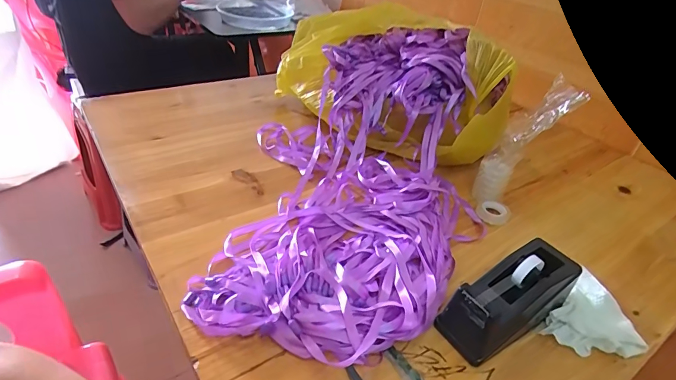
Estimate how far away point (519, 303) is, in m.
0.394
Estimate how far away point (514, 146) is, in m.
0.553
